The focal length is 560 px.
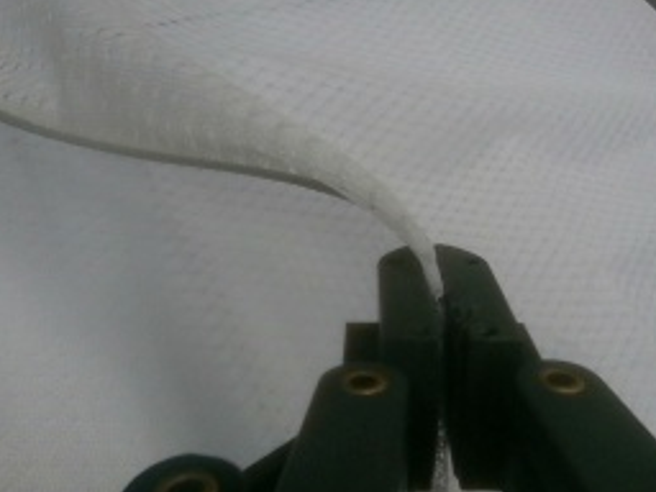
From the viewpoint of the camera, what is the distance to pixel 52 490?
15.5cm

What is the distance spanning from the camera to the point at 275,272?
0.198 meters

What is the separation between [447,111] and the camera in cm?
25.4

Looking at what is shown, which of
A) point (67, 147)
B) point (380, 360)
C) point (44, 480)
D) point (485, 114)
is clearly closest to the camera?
point (380, 360)

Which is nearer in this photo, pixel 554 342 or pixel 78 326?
pixel 78 326

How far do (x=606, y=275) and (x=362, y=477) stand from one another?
0.215m

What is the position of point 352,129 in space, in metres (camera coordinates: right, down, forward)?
(0.011, -0.049, 0.234)

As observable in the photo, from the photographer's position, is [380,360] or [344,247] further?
[344,247]

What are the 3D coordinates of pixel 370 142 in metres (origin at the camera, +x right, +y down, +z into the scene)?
(0.018, -0.043, 0.233)

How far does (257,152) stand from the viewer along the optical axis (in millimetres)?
163

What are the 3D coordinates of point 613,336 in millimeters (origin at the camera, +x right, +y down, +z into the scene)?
(119, 38, 221)

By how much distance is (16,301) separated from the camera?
0.175 metres

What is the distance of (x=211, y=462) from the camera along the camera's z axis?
0.207 feet

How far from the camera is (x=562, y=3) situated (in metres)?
0.323

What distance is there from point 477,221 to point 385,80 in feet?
0.257

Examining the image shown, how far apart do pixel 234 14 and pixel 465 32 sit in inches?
4.66

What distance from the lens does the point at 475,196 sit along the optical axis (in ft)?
0.777

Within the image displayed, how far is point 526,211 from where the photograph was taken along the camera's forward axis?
9.44 inches

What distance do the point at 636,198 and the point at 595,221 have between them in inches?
1.34

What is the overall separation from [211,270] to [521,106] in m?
0.175

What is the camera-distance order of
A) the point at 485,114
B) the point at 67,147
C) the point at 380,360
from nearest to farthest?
the point at 380,360 → the point at 67,147 → the point at 485,114

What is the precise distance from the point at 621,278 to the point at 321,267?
0.449 ft

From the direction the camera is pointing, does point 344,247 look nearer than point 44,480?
No
